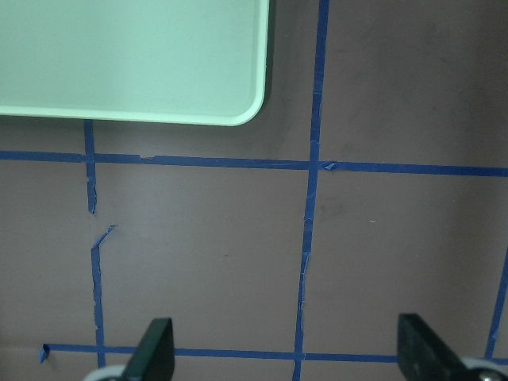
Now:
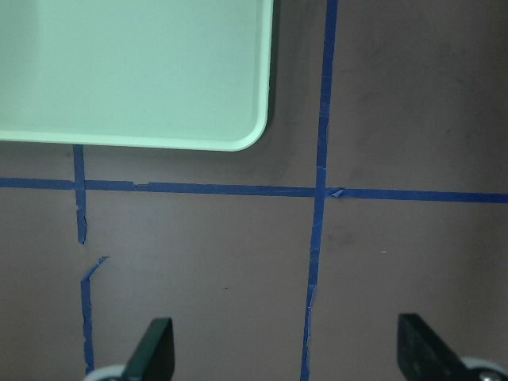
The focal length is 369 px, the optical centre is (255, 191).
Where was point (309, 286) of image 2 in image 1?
[304, 253]
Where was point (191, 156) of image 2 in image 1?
[194, 131]
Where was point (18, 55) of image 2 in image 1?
[32, 36]
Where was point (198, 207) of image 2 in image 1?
[200, 179]
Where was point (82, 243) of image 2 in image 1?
[92, 212]
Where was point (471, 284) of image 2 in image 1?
[454, 252]
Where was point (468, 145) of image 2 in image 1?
[452, 121]
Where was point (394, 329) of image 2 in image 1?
[383, 295]
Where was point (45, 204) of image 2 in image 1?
[58, 176]
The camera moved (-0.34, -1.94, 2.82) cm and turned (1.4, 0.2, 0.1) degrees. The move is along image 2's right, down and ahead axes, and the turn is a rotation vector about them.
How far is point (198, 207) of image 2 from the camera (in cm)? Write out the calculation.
In image 1: (200, 179)
Lens distortion: small
With the camera's turn undone = (200, 179) rotated by (-1.4, -0.2, -0.1) degrees = (199, 188)
Parallax in y = 188 - 207 = -19 px
Pixels from centre = 188 - 191 = -3 px
Depth = (focal length * move down - pixels from centre * move ahead) / parallax = (369 * (-1.94) - (-3) * 2.82) / (-19) = (-715.86 - (-8.46)) / (-19) = -707.4 / (-19) = 37.2 cm
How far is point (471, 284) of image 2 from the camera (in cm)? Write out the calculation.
In image 1: (454, 252)
Lens distortion: small
With the camera's turn undone = (454, 252) rotated by (-1.4, -0.2, -0.1) degrees = (453, 261)
Parallax in y = 261 - 284 = -23 px
Pixels from centre = 261 - 191 = 70 px
Depth = (focal length * move down - pixels from centre * move ahead) / parallax = (369 * (-1.94) - 70 * 2.82) / (-23) = (-715.86 - 197.4) / (-23) = -913.26 / (-23) = 39.7 cm
